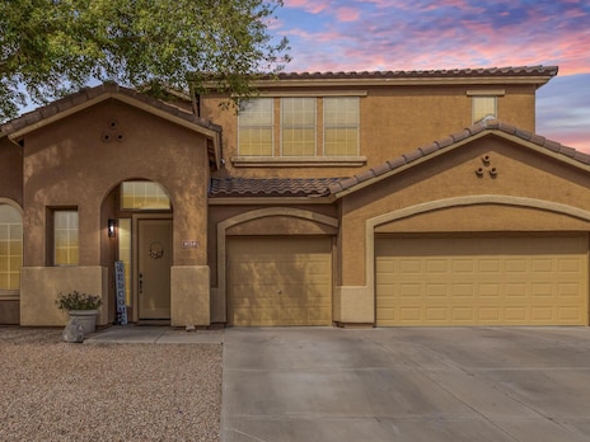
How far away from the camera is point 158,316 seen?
14626 millimetres

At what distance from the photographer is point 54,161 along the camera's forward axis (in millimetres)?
13014

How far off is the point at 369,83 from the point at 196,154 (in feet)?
22.1

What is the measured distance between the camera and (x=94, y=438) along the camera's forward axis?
18.4 feet

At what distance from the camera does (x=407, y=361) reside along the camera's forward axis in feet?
31.6

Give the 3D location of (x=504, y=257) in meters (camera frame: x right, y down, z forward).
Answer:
(5.42, 0.94, 14.17)

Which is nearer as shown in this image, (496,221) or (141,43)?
(141,43)

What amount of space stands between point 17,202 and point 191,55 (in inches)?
246

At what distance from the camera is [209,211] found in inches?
545

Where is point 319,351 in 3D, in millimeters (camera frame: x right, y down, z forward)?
(477, 2542, 10444)

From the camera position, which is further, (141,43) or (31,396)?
(141,43)

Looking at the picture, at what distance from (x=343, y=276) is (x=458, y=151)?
14.1ft

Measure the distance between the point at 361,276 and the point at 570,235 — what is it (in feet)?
18.3

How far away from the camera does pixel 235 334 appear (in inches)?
493

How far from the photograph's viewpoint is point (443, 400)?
24.0 feet

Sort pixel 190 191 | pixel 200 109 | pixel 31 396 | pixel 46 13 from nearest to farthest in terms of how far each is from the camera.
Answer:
pixel 31 396, pixel 46 13, pixel 190 191, pixel 200 109

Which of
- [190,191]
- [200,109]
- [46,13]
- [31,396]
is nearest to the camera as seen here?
[31,396]

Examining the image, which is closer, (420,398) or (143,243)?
(420,398)

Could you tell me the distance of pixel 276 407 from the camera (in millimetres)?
6922

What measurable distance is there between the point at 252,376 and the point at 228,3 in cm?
847

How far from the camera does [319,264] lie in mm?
14265

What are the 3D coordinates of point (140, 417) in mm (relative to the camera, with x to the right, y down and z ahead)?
(-1851, 2352, 6305)

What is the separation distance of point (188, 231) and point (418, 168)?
6035 mm
